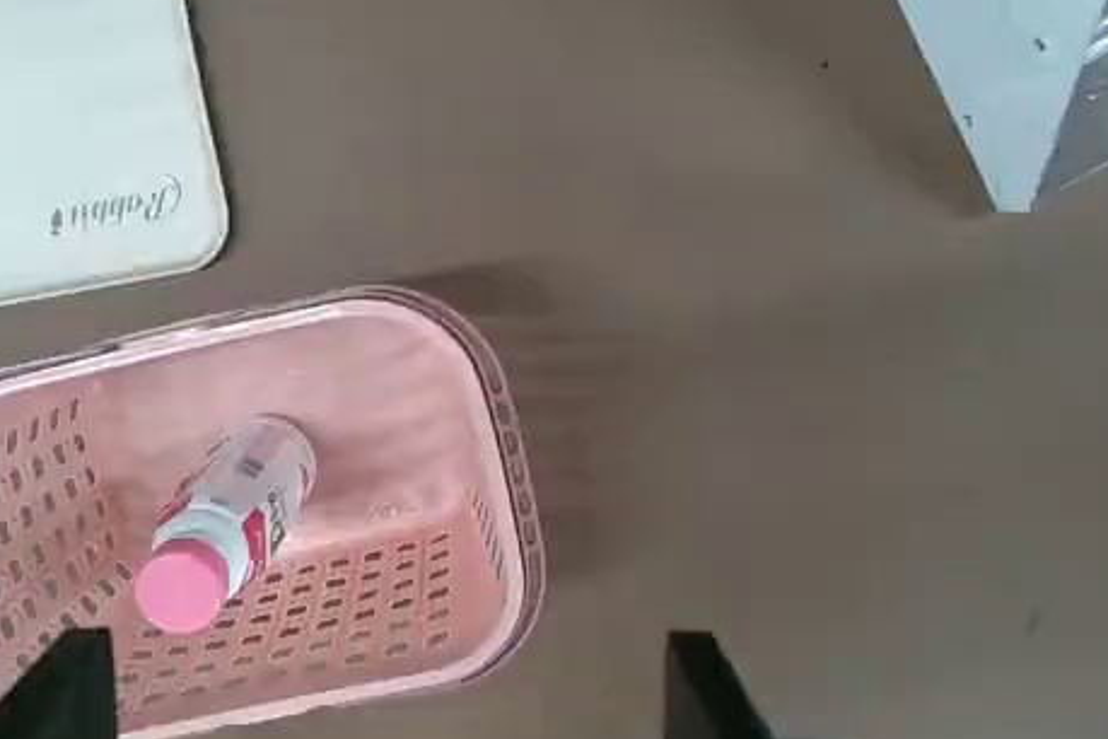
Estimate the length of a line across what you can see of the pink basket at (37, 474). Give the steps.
Physical size ~ 19.9 cm
Edges: (178, 328), (257, 721)
Size in the image = sqrt((257 - 178)**2 + (721 - 328)**2) = 401 px
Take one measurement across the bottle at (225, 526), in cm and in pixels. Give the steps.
Physical size ~ 5.6 cm
Edges: (179, 490), (268, 560)
Size in the image = sqrt((268 - 179)**2 + (560 - 490)**2) = 113 px
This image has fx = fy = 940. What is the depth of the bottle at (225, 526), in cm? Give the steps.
Depth = focal length * physical size / size in the image = 940 * 5.6 / 113 = 46.6 cm
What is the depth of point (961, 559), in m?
0.618
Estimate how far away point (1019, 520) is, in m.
0.613
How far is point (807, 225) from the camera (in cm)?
58.6
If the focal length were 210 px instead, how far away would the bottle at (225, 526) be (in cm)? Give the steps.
Depth = focal length * physical size / size in the image = 210 * 5.6 / 113 = 10.4 cm
